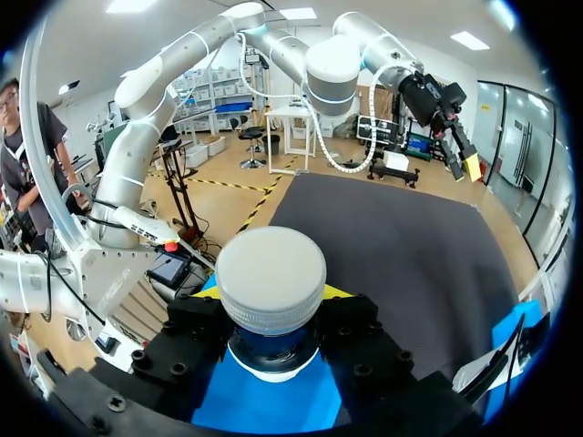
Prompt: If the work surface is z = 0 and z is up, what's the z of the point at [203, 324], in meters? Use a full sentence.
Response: Measured up from the work surface, the point at [203, 324] is at 0.180m.

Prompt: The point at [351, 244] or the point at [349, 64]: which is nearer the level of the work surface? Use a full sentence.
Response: The one that's lower is the point at [351, 244].

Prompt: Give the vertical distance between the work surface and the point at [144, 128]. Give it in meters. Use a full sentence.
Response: Measured up from the work surface, the point at [144, 128] is at 0.216m.

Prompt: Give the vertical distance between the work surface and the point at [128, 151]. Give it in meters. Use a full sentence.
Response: Relative to the work surface, the height of the point at [128, 151] is 0.183m.

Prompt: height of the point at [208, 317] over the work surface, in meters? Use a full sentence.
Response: The point at [208, 317] is 0.182m above the work surface.

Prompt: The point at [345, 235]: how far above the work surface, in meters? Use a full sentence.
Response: Relative to the work surface, the height of the point at [345, 235] is 0.000m.

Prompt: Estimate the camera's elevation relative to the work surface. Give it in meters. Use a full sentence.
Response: The lens's height over the work surface is 0.259m.

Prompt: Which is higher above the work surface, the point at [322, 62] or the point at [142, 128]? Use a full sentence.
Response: Of the point at [322, 62] and the point at [142, 128], the point at [322, 62] is higher.

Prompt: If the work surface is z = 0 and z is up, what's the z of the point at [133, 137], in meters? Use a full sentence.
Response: Relative to the work surface, the height of the point at [133, 137] is 0.207m.

